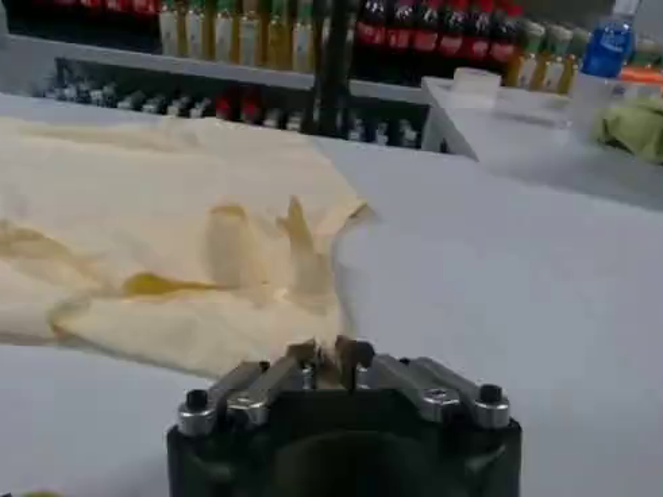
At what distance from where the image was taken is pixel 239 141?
516 mm

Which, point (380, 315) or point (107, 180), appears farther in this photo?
point (107, 180)

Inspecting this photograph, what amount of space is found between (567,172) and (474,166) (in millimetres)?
139

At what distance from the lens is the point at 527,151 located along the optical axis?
648 mm

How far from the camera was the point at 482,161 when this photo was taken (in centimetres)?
58.4

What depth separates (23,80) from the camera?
1.361 metres

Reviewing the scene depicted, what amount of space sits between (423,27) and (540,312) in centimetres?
109.0

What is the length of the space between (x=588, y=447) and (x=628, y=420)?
0.124 feet

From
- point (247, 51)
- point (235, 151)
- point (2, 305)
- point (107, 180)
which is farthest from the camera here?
point (247, 51)

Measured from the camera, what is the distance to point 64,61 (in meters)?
1.491

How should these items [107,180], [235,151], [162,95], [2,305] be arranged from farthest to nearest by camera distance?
1. [162,95]
2. [235,151]
3. [107,180]
4. [2,305]

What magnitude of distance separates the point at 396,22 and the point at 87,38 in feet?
2.745

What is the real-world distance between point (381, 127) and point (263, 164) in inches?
39.40

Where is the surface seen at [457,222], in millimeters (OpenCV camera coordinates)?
(115, -24, 417)

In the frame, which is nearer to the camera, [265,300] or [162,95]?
[265,300]

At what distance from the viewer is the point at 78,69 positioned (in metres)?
1.468

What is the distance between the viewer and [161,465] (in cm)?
17.9

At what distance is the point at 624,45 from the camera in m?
0.729

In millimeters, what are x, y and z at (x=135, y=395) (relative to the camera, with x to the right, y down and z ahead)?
(-92, 69, 206)

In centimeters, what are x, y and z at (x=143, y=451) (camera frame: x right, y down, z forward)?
(-7.9, 8.5, 18.3)

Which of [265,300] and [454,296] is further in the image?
[454,296]

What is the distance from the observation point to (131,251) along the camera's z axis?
30.3 cm

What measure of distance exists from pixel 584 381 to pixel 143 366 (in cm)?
24.3
